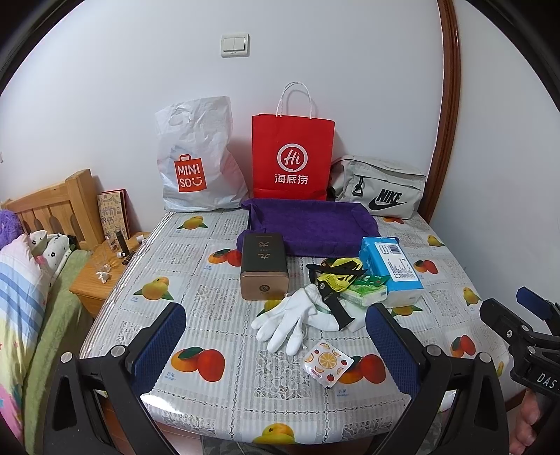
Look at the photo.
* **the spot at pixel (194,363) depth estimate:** 267 millimeters.
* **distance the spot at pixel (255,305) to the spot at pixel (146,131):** 707 millimeters.
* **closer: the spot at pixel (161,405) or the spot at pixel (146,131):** The spot at pixel (161,405).
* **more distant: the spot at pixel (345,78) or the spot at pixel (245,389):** The spot at pixel (345,78).
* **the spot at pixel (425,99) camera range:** 529 millimeters.
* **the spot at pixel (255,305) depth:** 368 millimeters.
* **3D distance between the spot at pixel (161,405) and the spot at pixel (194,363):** 88 millimeters.
